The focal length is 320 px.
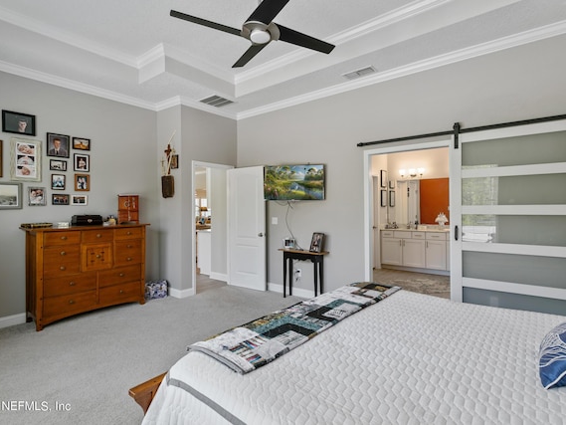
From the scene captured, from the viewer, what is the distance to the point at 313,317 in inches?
79.9

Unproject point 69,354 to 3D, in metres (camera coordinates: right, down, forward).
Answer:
(-1.96, 1.31, 2.92)

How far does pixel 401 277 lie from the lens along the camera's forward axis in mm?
6084

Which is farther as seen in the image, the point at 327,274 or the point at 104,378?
the point at 327,274

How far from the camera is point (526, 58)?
10.3 feet

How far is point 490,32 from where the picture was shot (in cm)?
306

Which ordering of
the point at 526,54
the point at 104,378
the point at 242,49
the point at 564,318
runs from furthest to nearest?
1. the point at 242,49
2. the point at 526,54
3. the point at 104,378
4. the point at 564,318

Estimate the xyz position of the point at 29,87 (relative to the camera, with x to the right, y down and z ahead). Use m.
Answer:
(-3.02, -1.49, 3.78)

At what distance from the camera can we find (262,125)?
528 cm

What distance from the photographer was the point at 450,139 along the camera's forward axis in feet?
11.7

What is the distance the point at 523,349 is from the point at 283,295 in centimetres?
342

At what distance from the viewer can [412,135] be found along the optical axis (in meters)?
3.80

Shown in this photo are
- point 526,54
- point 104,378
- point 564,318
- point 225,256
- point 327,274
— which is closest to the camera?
point 564,318

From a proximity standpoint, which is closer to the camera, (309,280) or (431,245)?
(309,280)

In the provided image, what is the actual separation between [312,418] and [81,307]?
3.75 meters

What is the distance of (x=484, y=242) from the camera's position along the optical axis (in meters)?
3.40

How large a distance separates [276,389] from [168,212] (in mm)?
4153

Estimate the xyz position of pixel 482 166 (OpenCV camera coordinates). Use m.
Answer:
(2.10, -0.48, 3.39)

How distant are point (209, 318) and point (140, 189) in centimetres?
231

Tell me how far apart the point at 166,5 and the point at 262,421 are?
345 cm

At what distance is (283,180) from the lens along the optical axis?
188 inches

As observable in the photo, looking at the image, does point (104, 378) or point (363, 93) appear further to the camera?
point (363, 93)

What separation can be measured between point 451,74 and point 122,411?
170 inches
